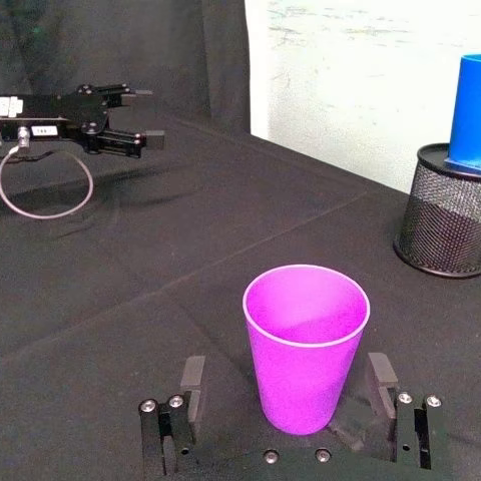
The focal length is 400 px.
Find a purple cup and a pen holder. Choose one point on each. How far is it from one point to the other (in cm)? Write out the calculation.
Purple cup: at (306, 311), depth ≈ 23.8 cm
Pen holder: at (457, 202), depth ≈ 32.2 cm
Difference in the image plane ≈ 15.3 cm
Depth difference = 32.2 - 23.8 = 8.4 cm
Distance = sqrt(difference in the image plane^2 + depth difference^2) = sqrt(15.3^2 + 8.4^2) = 17.5 cm
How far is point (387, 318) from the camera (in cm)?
30.9
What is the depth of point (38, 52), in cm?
73.9
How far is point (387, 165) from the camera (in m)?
0.84
